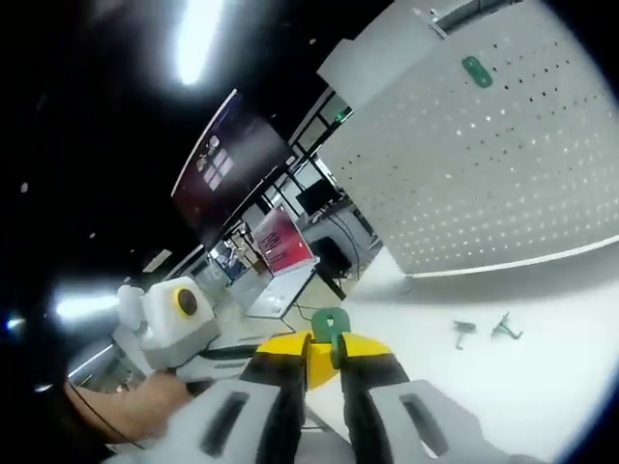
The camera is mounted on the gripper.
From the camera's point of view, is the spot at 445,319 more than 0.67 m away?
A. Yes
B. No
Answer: B
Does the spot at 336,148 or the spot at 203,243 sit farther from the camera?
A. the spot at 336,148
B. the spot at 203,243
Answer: B
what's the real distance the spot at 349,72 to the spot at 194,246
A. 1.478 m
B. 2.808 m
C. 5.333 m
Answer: C
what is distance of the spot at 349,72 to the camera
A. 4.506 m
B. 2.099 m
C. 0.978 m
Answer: B
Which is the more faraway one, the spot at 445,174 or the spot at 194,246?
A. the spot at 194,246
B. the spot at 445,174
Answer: A
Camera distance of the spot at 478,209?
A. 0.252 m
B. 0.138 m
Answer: A
